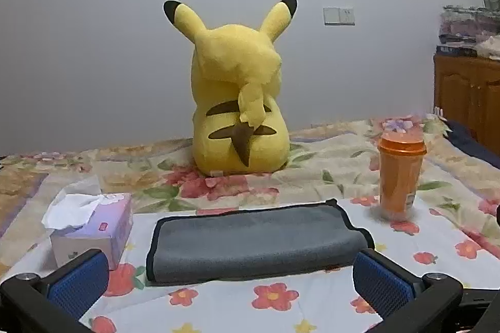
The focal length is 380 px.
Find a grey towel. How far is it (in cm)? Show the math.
Pixel: (296, 238)
Edges: (148, 254), (367, 231)
Span in pixels = sqrt((367 - 148)^2 + (254 - 231)^2) = 220 px
Real span ≈ 29.5 cm
Distance from the camera = focal length * real span / span in pixels = 380 * 29.5 / 220 = 51.0 cm
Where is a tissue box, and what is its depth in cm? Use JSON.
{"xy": [106, 231], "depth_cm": 47.9}
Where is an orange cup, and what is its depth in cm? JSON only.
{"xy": [402, 150], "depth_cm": 54.6}
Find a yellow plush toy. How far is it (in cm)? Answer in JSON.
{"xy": [240, 130], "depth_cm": 82.7}
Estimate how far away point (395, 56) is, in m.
1.88
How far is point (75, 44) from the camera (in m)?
1.70
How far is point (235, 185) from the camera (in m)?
0.82
